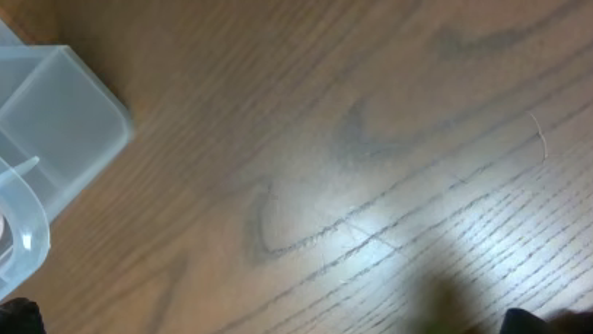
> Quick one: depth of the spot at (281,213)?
300 millimeters.
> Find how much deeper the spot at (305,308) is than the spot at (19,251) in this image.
157 millimeters.
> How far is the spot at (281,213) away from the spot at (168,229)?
79 millimeters.
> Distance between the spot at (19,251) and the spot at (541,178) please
264 millimeters.
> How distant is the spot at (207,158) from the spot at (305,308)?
123 millimeters.
